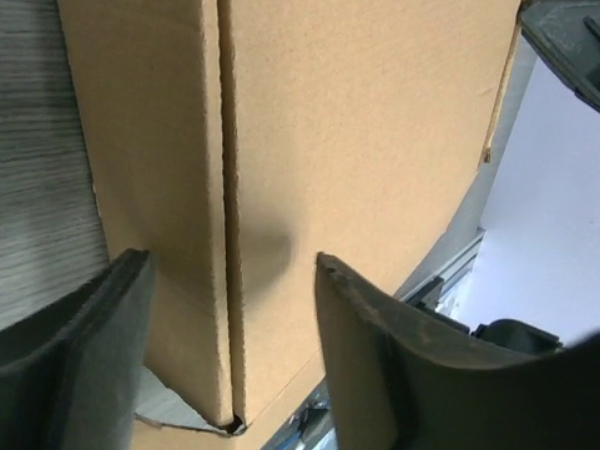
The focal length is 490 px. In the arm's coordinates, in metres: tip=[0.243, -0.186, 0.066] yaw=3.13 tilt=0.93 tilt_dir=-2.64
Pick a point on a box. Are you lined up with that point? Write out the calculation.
Box: pixel (287, 65)
Going straight down, the gripper lands at: (232, 262)
Error right in the picture ≈ 0.007 m
Error up in the picture ≈ 0.060 m
Picture right, in the arm's axes = (cos(yaw), sin(yaw)) = (cos(3.13), sin(3.13)) = (-1.000, 0.012)
Picture up, in the arm's axes = (-sin(yaw), cos(yaw)) = (-0.012, -1.000)
Move = error right × picture right + error up × picture up = 0.007 × (-1.000, 0.012) + 0.060 × (-0.012, -1.000) = (-0.008, -0.060) m
Goal = tip + move = (0.243, -0.186) + (-0.008, -0.060) = (0.235, -0.246) m
Distance to move = √((-0.008)² + (-0.060)²) = 0.061 m
Lined up (within 0.02 m)? 0.061 ≥ 0.02, so no
